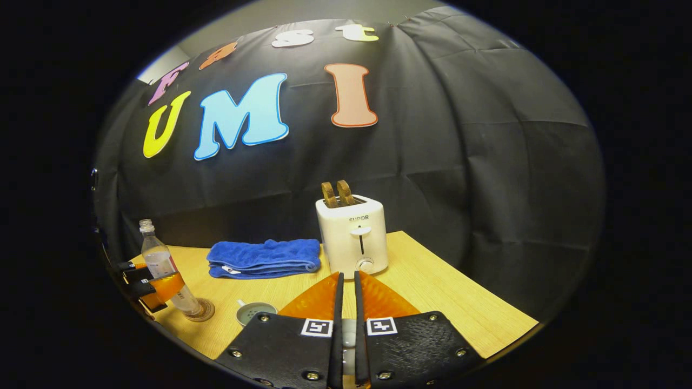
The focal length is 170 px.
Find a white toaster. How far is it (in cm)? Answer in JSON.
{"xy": [352, 225], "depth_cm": 30.3}
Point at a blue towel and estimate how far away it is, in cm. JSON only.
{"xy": [246, 261], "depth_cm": 37.0}
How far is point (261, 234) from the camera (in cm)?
50.8
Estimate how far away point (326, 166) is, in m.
0.526
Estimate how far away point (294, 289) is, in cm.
30.0
